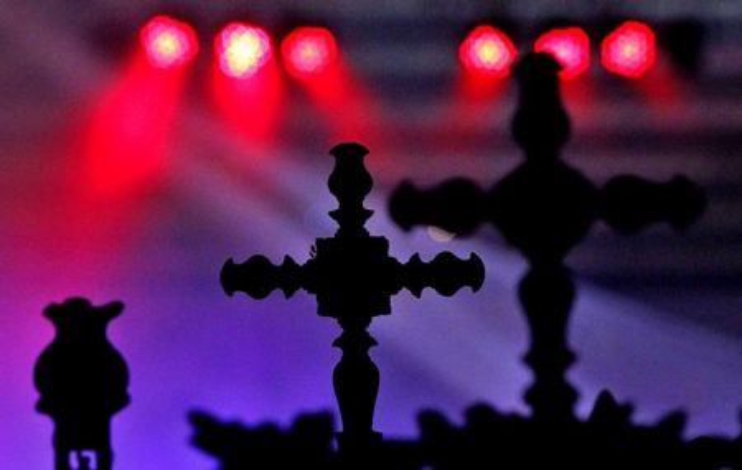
the cross arm seen at (650,203) end-to-end length = 0.3 feet
3D distance between the cross arm seen at (650,203) and the cross vertical shaft seen at (544,221) = 0.4 feet
